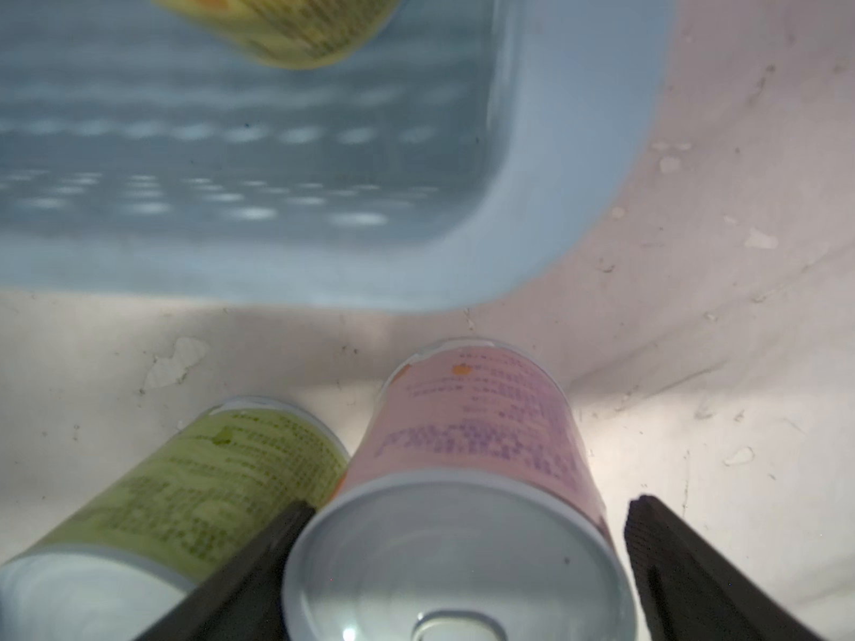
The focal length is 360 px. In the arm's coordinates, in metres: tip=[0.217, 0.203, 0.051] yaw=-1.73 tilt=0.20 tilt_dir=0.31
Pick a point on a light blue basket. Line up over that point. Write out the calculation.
Light blue basket: pixel (313, 165)
Spot straight below the gripper: (471, 518)
Gap right in the picture: about -0.051 m
Gap up in the picture: about 0.084 m
Picture right, in the arm's axes = (cos(yaw), sin(yaw)) = (cos(-1.73), sin(-1.73)) = (-0.159, -0.987)
Picture up, in the arm's axes = (-sin(yaw), cos(yaw)) = (0.987, -0.159)
Move = gap right * picture right + gap up * picture up = -0.051 * (-0.159, -0.987) + 0.084 * (0.987, -0.159) = (0.091, 0.037) m
Goal = tip + move = (0.217, 0.203) + (0.091, 0.037) = (0.308, 0.240) m
Length of the move = sqrt(0.091^2 + 0.037^2) = 0.098 m
Lined up before moving (within 0.02 m)? 0.098 >= 0.02, so no
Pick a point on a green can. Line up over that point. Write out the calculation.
Green can: pixel (110, 570)
Spot straight below the gripper: (471, 518)
Gap right in the picture: about -0.077 m
Gap up in the picture: about 0.003 m
Picture right, in the arm's axes = (cos(yaw), sin(yaw)) = (cos(-1.73), sin(-1.73)) = (-0.159, -0.987)
Picture up, in the arm's axes = (-sin(yaw), cos(yaw)) = (0.987, -0.159)
Move = gap right * picture right + gap up * picture up = -0.077 * (-0.159, -0.987) + 0.003 * (0.987, -0.159) = (0.015, 0.076) m
Goal = tip + move = (0.217, 0.203) + (0.015, 0.076) = (0.232, 0.279) m
Length of the move = sqrt(0.015^2 + 0.076^2) = 0.077 m
Lined up before moving (within 0.02 m)? 0.077 >= 0.02, so no
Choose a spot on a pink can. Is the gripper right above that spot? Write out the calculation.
Pink can: pixel (459, 539)
Spot straight below the gripper: (471, 518)
Gap right in the picture: about 0.000 m
Gap up in the picture: about 0.019 m, after correcting for the viewing angle (in raw pixels, the point is below the landing spot)
Picture right, in the arm's axes = (cos(yaw), sin(yaw)) = (cos(-1.73), sin(-1.73)) = (-0.159, -0.987)
Picture up, in the arm's axes = (-sin(yaw), cos(yaw)) = (0.987, -0.159)
Move = gap right * picture right + gap up * picture up = 0.000 * (-0.159, -0.987) + 0.019 * (0.987, -0.159) = (0.019, -0.003) m
Goal = tip + move = (0.217, 0.203) + (0.019, -0.003) = (0.236, 0.200) m
Length of the move = sqrt(0.019^2 + (-0.003)^2) = 0.019 m
Lined up (within 0.02 m)? 0.019 < 0.02, so yes
